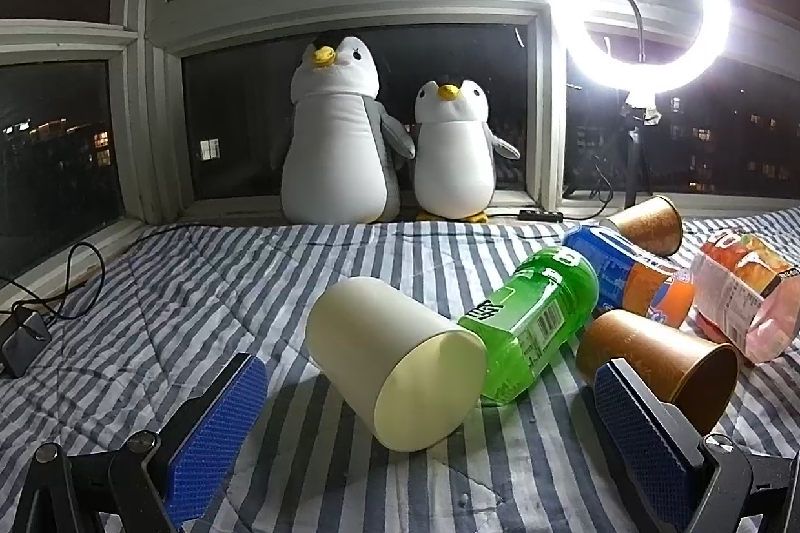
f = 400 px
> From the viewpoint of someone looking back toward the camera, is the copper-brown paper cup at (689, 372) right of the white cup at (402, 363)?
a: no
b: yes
a: no
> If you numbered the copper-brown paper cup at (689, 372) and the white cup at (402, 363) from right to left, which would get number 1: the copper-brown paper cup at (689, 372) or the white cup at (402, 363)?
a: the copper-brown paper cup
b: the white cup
a: the copper-brown paper cup
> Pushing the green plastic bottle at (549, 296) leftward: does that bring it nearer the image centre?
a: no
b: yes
b: yes
